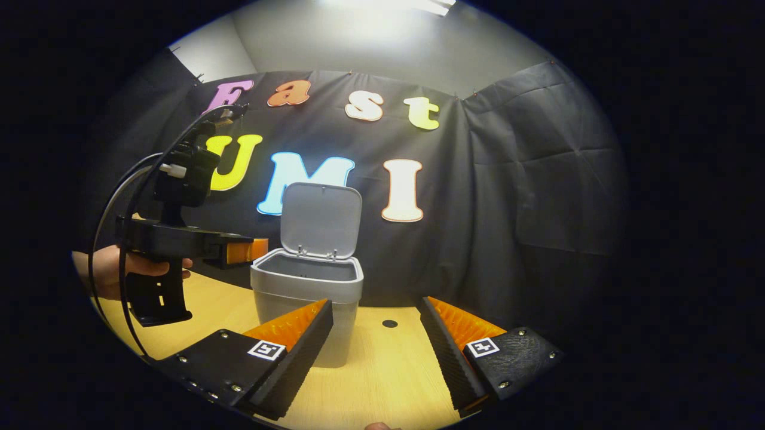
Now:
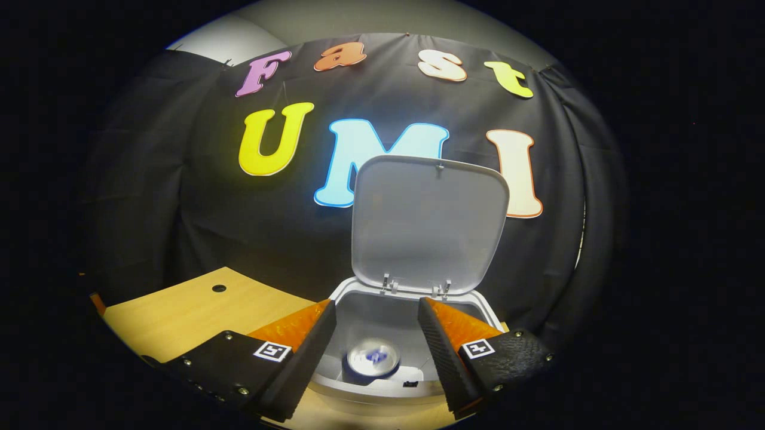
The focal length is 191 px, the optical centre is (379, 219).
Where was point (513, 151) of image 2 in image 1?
[402, 175]
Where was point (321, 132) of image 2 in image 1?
[265, 160]
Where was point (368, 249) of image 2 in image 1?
[289, 233]
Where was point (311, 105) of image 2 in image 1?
[260, 138]
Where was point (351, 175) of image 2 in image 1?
[283, 193]
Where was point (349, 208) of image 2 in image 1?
[280, 216]
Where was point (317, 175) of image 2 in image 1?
[260, 192]
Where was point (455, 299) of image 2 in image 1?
[340, 263]
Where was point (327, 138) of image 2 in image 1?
[269, 165]
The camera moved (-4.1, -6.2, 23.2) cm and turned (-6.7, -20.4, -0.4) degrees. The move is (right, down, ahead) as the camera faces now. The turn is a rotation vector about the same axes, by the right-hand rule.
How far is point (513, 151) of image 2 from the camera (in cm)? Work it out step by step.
Match in image 1: (402, 175)
Lens distortion: too large to triangulate
Estimated depth ≈ 41.6 cm
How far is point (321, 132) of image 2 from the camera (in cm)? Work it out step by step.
Match in image 1: (265, 160)
Lens distortion: too large to triangulate
Estimated depth ≈ 49.3 cm
